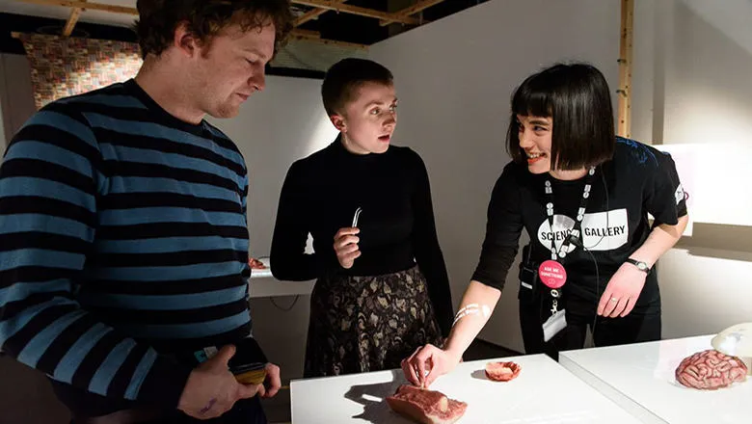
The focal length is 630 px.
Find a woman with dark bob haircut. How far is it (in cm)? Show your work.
Position in the image: (570, 225)
Edges: (529, 353), (602, 75)
Size in the image = √((602 - 529)² + (353 - 75)²) = 287 px
Real size ≈ 73.6 cm
Depth = focal length · real size / size in the image = 630 · 73.6 / 287 = 161.6 cm
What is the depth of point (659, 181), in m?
1.597
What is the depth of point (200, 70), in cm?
105.2
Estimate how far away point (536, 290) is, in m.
1.685
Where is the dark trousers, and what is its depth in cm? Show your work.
Position in the image: (579, 324)
Edges: (522, 327), (659, 326)
Size in the image = √((659 - 522)² + (327 - 326)²) = 137 px
Real size ≈ 36.3 cm
Depth = focal length · real size / size in the image = 630 · 36.3 / 137 = 166.9 cm
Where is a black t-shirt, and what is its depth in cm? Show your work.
Position in the image: (602, 220)
Edges: (482, 251), (683, 191)
Size in the image = √((683 - 482)² + (251 - 191)²) = 210 px
Real size ≈ 53.9 cm
Depth = focal length · real size / size in the image = 630 · 53.9 / 210 = 161.7 cm
